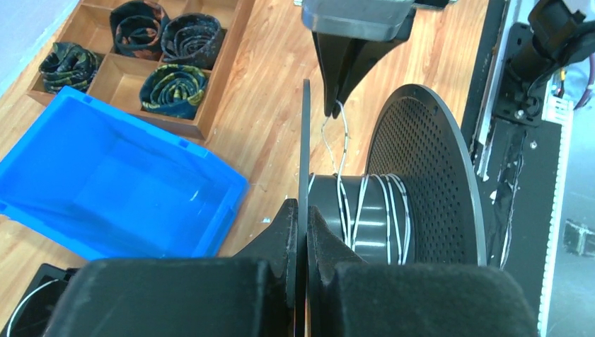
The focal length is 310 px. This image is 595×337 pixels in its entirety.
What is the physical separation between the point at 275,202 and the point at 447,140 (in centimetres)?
32.2

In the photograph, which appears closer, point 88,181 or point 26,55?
point 88,181

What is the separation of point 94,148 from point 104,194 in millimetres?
66

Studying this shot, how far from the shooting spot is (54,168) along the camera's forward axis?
0.387m

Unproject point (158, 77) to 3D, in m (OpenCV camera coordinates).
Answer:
(-0.201, -0.132, 0.445)

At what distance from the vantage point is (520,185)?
43.0 cm

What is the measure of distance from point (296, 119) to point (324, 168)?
0.091 meters

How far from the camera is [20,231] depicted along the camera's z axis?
16.71 inches

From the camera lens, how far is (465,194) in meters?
0.116

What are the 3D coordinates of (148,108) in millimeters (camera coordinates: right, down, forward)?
(-204, -81, 420)

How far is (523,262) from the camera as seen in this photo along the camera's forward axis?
39.5cm

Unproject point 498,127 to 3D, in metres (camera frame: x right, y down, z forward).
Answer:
(0.313, -0.064, 0.466)

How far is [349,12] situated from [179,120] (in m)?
0.357

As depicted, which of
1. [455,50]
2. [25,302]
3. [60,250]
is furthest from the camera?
[455,50]

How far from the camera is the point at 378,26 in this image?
12.2cm

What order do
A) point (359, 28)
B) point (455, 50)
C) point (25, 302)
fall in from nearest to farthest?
point (359, 28), point (25, 302), point (455, 50)

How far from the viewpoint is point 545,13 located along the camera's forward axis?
39.1cm

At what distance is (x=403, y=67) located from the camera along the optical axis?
50.7cm

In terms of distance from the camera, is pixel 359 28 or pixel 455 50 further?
pixel 455 50

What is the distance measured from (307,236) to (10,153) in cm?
40.2

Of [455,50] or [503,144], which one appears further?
[455,50]

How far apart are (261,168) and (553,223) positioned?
0.417 m

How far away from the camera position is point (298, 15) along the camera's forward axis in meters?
0.548
